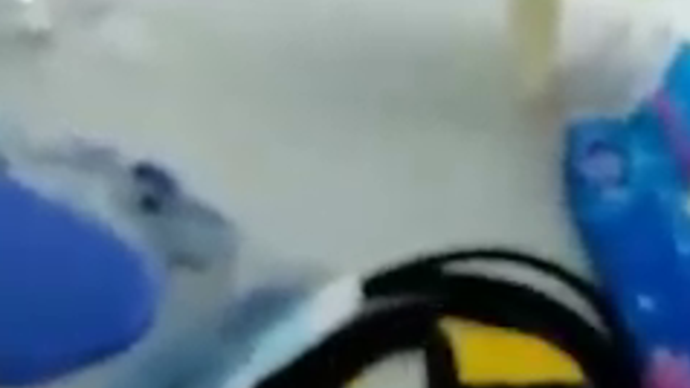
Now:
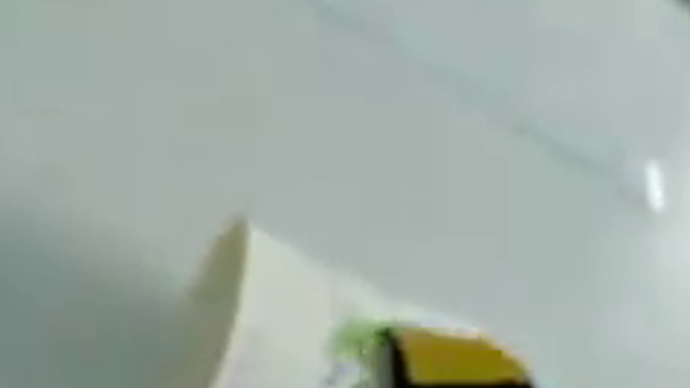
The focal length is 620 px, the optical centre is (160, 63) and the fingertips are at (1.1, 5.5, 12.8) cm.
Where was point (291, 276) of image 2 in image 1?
out of view
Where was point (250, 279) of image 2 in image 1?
out of view
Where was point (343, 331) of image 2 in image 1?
out of view
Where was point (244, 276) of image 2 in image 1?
out of view
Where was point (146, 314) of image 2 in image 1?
[484, 59]
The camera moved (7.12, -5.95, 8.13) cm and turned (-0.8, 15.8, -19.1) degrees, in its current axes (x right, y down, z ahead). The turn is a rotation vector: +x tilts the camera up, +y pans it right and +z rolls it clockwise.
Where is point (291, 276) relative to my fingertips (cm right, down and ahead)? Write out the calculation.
Same point in image 1: out of view, so can't triangulate
Depth: about 14.3 cm
Right of the camera: about 3.2 cm
Down from the camera: about 5.2 cm
Offset = (right, down, depth) - fingertips = (3.2, 5.2, 14.3) - (1.1, 5.5, 12.8) = (2.1, -0.3, 1.5) cm
Between the fingers? no
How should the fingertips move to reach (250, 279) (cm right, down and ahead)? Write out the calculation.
Same point in image 1: out of view, so can't triangulate
Depth: about 13.7 cm
Right of the camera: about 2.1 cm
Down from the camera: about 5.0 cm
Offset = (right, down, depth) - fingertips = (2.1, 5.0, 13.7) - (1.1, 5.5, 12.8) = (1.0, -0.5, 0.9) cm
Between the fingers? maybe
